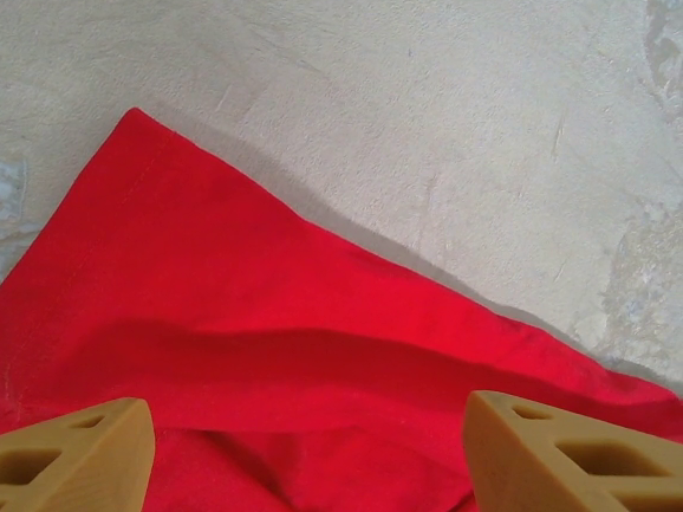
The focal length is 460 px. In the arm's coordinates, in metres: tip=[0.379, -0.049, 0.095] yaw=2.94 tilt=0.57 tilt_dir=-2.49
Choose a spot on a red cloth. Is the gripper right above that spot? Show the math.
Red cloth: at (306, 370)
Going straight down, the gripper lands at: (227, 340)
Offset right in the picture: about 0.028 m
Offset up in the picture: about -0.013 m
Picture right, in the arm's axes = (cos(yaw), sin(yaw)) = (cos(2.94), sin(2.94)) = (-0.980, 0.200)
Picture up, in the arm's axes = (-sin(yaw), cos(yaw)) = (-0.200, -0.980)
Move = offset right * picture right + offset up * picture up = 0.028 * (-0.980, 0.200) + (-0.013) * (-0.200, -0.980) = (-0.025, 0.018) m
Target = tip + move = (0.379, -0.049) + (-0.025, 0.018) = (0.354, -0.031) m
Distance to move = sqrt((-0.025)^2 + 0.018^2) = 0.031 m
Lined up (within 0.02 m)? 0.031 >= 0.02, so no
